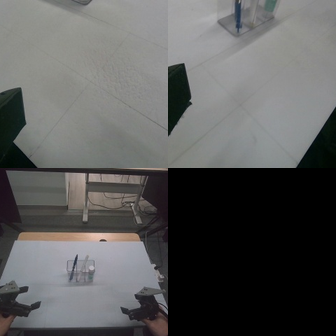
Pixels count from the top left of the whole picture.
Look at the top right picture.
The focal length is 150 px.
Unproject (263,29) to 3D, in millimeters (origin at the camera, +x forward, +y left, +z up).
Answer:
(318, -24, 114)

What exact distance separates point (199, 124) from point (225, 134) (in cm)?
3.6

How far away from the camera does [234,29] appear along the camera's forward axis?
0.298m

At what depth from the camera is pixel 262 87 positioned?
0.790 feet

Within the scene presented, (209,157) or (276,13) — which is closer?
(209,157)

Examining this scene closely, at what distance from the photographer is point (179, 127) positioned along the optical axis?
7.31 inches

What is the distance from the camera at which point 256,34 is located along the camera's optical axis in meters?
0.305

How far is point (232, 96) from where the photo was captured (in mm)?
223

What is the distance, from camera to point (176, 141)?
177mm

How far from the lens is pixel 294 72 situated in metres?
0.272

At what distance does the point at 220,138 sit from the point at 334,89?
21.5 centimetres

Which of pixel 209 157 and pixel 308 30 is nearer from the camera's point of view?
pixel 209 157

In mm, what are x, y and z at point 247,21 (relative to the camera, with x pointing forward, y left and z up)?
(303, 9, 124)

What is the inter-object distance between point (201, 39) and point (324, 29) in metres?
0.292

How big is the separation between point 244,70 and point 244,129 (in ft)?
0.314

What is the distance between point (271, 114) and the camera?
22.0 cm

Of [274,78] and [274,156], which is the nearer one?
[274,156]
